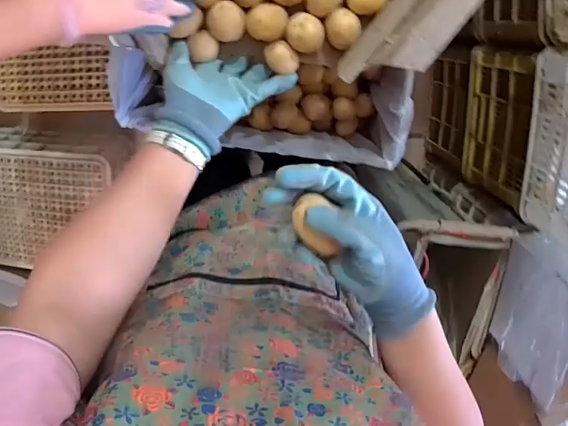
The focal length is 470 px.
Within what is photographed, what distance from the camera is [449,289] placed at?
3.359 feet

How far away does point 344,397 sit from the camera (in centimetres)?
33.6

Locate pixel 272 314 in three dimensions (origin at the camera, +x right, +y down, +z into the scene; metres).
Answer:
(-0.009, 0.100, 0.455)

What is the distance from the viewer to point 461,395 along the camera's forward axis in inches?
16.95

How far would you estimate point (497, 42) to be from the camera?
963mm

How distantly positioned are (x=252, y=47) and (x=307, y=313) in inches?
12.92

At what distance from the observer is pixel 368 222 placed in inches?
15.21

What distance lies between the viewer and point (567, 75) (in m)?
0.697

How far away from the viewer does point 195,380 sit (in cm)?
31.6

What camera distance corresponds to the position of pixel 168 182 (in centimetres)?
44.8

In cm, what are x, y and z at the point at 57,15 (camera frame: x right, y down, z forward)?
(-19.3, -16.6, 34.5)

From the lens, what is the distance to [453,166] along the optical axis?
1.234 meters

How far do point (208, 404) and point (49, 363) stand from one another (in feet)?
0.387

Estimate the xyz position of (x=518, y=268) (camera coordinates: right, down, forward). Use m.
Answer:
(0.468, 0.125, 0.861)

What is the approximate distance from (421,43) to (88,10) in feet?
1.078

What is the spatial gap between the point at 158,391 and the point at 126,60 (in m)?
0.505
